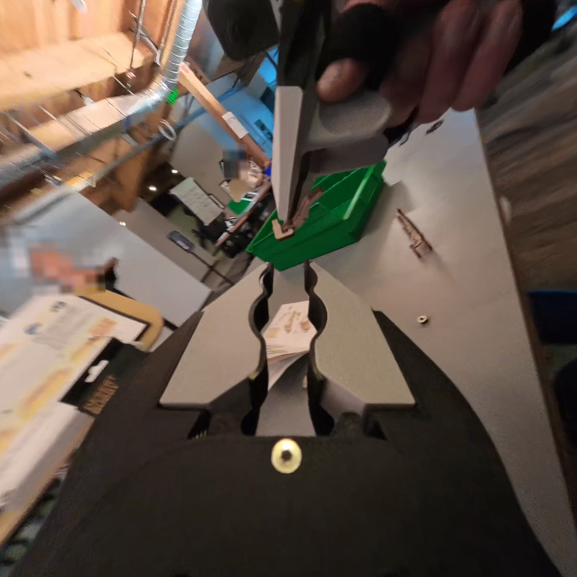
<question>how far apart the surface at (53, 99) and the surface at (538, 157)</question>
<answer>5.138 m.</answer>
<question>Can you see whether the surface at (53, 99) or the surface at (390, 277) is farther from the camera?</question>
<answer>The surface at (53, 99).</answer>
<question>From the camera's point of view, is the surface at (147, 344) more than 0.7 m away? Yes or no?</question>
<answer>No.</answer>
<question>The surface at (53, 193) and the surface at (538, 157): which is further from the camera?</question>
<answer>The surface at (53, 193).</answer>
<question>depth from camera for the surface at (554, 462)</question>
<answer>0.122 m.</answer>
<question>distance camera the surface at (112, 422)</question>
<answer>0.059 m.</answer>
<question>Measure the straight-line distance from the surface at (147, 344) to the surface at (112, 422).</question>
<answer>0.385 m.</answer>
